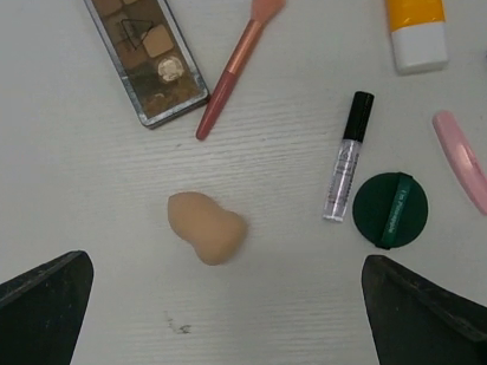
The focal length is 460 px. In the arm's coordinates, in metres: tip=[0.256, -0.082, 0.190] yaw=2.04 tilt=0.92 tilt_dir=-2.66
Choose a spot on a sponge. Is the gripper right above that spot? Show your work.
Sponge: pixel (207, 228)
Going straight down, the gripper lands at: (241, 244)
Offset right in the image ≈ -0.021 m
Offset up in the image ≈ 0.010 m
Image right, in the arm's axes = (cos(yaw), sin(yaw)) = (cos(2.04), sin(2.04)) = (-0.452, 0.892)
Image up, in the arm's axes = (-sin(yaw), cos(yaw)) = (-0.892, -0.452)
Move = offset right * image right + offset up * image up = -0.021 * (-0.452, 0.892) + 0.010 * (-0.892, -0.452) = (0.001, -0.023) m
Target = tip + move = (0.256, -0.082) + (0.001, -0.023) = (0.257, -0.105) m
Distance to move = sqrt(0.001^2 + (-0.023)^2) = 0.023 m
Lined up (within 0.02 m)? 0.023 >= 0.02, so no
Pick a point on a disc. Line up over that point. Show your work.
Disc: pixel (393, 209)
Going straight down, the gripper lands at: (241, 244)
Offset right in the image ≈ 0.103 m
Offset up in the image ≈ 0.023 m
Image right, in the arm's axes = (cos(yaw), sin(yaw)) = (cos(2.04), sin(2.04)) = (-0.452, 0.892)
Image up, in the arm's axes = (-sin(yaw), cos(yaw)) = (-0.892, -0.452)
Move = offset right * image right + offset up * image up = 0.103 * (-0.452, 0.892) + 0.023 * (-0.892, -0.452) = (-0.067, 0.081) m
Target = tip + move = (0.256, -0.082) + (-0.067, 0.081) = (0.189, -0.001) m
Distance to move = sqrt((-0.067)^2 + 0.081^2) = 0.105 m
Already lined up (within 0.02 m)? 0.105 >= 0.02, so no
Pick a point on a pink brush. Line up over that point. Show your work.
Pink brush: pixel (239, 60)
Going straight down, the gripper lands at: (241, 244)
Offset right in the image ≈ -0.001 m
Offset up in the image ≈ 0.125 m
Image right, in the arm's axes = (cos(yaw), sin(yaw)) = (cos(2.04), sin(2.04)) = (-0.452, 0.892)
Image up, in the arm's axes = (-sin(yaw), cos(yaw)) = (-0.892, -0.452)
Move = offset right * image right + offset up * image up = -0.001 * (-0.452, 0.892) + 0.125 * (-0.892, -0.452) = (-0.111, -0.057) m
Target = tip + move = (0.256, -0.082) + (-0.111, -0.057) = (0.145, -0.139) m
Distance to move = sqrt((-0.111)^2 + (-0.057)^2) = 0.125 m
Already lined up (within 0.02 m)? 0.125 >= 0.02, so no
